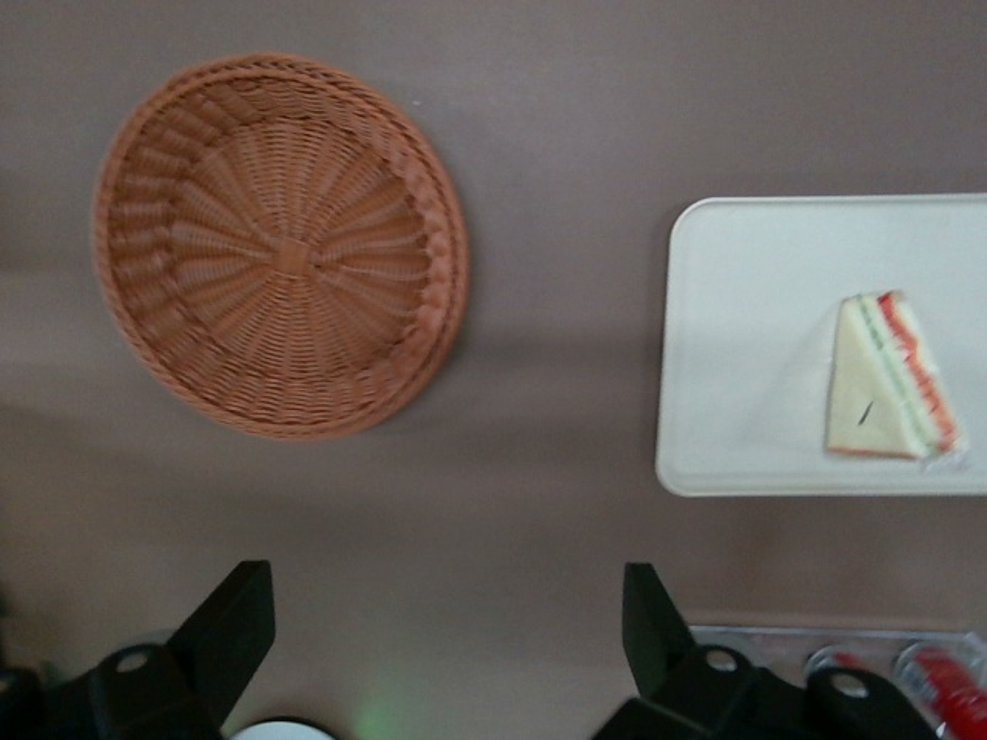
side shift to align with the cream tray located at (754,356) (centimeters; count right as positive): +24.1
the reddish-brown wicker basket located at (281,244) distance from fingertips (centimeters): 40.6
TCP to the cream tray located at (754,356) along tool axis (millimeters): 368
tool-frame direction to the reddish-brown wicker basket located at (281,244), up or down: up
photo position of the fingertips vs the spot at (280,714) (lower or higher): higher
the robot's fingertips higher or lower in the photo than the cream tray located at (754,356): lower
